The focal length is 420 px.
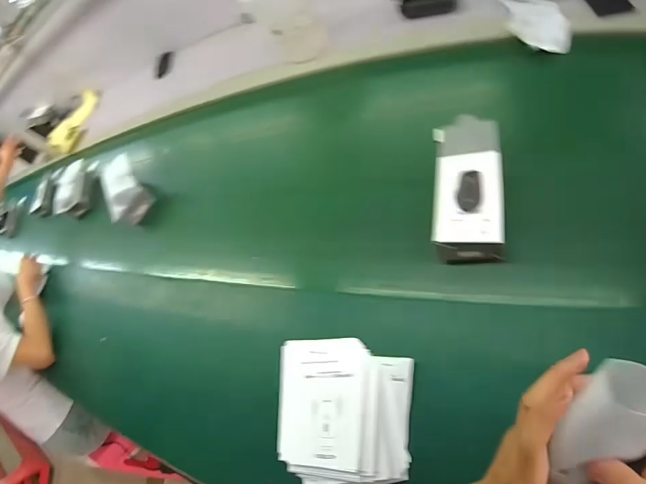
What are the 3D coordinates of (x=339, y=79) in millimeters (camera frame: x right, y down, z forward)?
(32, -294, 711)

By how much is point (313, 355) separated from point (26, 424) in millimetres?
1038

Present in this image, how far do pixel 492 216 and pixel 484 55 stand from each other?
0.968ft

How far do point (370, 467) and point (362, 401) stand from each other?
6.9cm

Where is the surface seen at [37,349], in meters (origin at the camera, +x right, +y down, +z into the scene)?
(-0.658, 0.247, 0.771)

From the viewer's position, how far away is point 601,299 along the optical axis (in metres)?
0.381

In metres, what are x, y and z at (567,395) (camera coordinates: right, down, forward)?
(0.143, 0.087, 0.199)

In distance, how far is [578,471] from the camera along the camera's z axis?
21.7 cm

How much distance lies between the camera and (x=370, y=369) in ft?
1.311

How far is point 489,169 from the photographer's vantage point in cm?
42.8

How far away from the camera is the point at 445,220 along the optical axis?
42.3 cm

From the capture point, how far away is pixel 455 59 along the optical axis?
1.888 feet

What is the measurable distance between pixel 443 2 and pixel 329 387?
62.3cm

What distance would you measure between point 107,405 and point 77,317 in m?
0.217

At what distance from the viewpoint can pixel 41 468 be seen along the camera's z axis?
188.4cm

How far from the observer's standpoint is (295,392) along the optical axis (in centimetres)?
42.4

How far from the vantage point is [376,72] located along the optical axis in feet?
2.180
